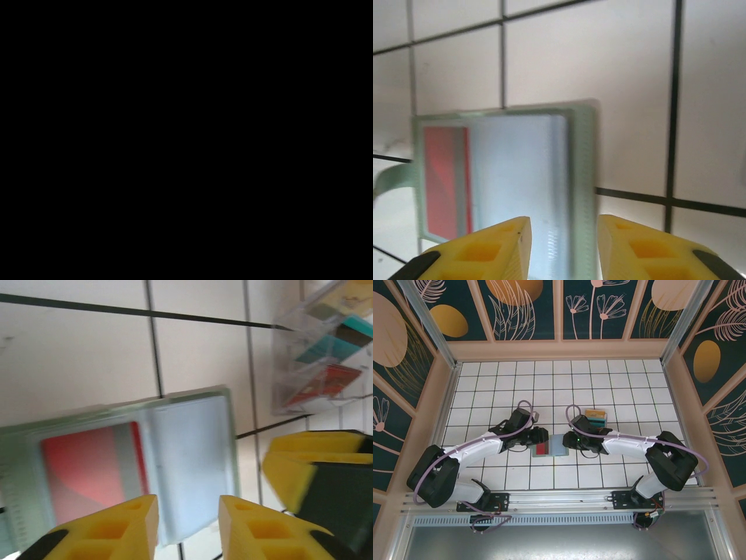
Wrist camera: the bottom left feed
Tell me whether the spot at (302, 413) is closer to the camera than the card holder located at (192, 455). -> nope
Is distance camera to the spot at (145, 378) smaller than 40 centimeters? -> yep
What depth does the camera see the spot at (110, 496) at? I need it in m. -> 0.138 meters
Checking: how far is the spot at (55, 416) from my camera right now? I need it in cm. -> 12.2 centimeters
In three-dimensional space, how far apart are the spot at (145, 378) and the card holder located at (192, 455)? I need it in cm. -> 6.6 centimeters
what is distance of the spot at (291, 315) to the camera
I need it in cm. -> 22.3 centimeters
